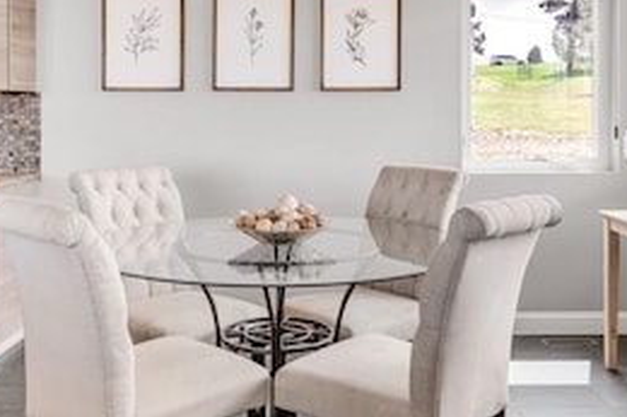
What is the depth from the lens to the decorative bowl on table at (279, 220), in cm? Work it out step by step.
Opposite edges: (246, 235), (316, 209)
Physical span parallel to the image plane ≈ 24.4 cm
Span in pixels = √((316 − 246)² + (235 − 209)²) = 75 px
Focal length ≈ 750 px
Distance = focal length × physical span ÷ span in pixels = 750 × 24.4 ÷ 75 = 244.0 cm
